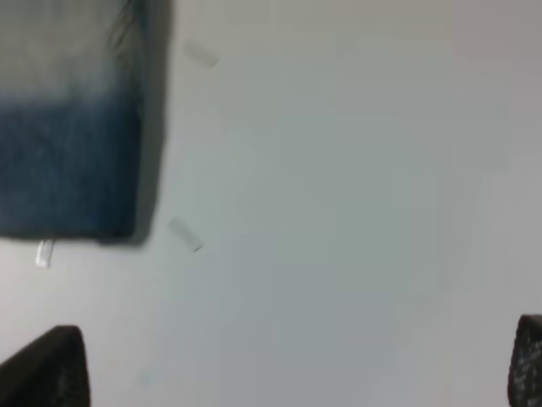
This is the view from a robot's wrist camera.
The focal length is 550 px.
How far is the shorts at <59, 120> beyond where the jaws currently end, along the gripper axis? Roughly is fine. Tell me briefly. 28 centimetres along the approach axis.
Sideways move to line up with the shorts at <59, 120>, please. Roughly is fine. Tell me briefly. Estimate: 14 centimetres to the left.
